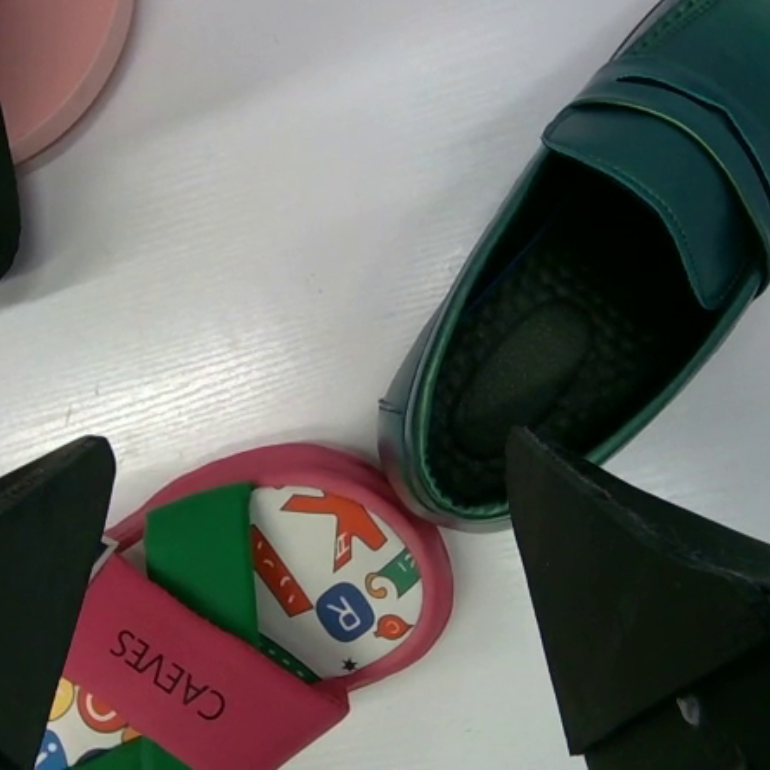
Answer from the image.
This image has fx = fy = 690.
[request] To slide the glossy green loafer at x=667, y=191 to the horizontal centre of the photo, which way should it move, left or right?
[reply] left
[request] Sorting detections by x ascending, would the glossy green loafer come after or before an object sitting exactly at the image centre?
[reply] after
